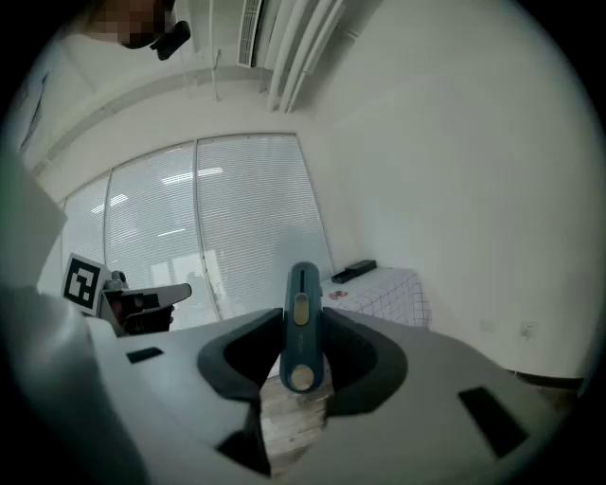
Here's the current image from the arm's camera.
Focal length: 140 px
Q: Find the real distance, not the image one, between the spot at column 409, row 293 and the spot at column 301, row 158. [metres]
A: 1.302 metres
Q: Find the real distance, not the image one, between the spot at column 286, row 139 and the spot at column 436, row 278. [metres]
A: 1.539 metres
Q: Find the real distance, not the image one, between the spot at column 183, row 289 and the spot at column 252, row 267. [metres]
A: 0.815 metres
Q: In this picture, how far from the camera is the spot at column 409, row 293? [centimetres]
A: 68.9 centimetres
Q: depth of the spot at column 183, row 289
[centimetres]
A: 18.2 centimetres
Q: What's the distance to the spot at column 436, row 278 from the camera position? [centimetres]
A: 62.5 centimetres
